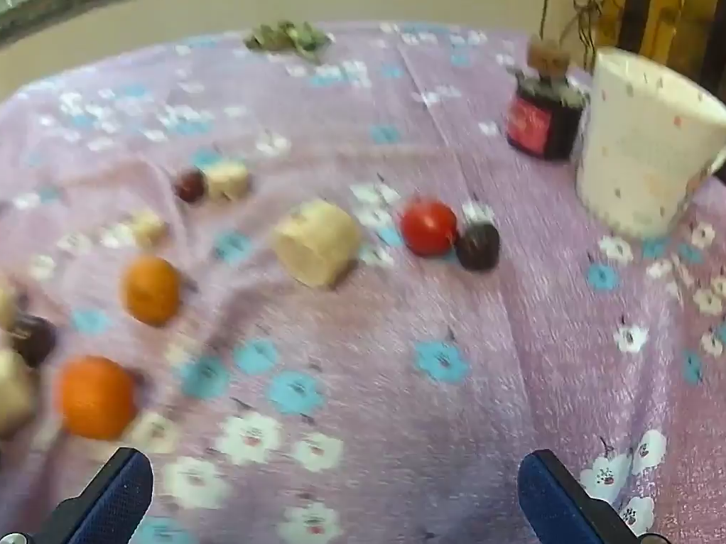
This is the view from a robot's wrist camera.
The real-world width of the red cherry tomato at <428, 227> is close to 1 inch.
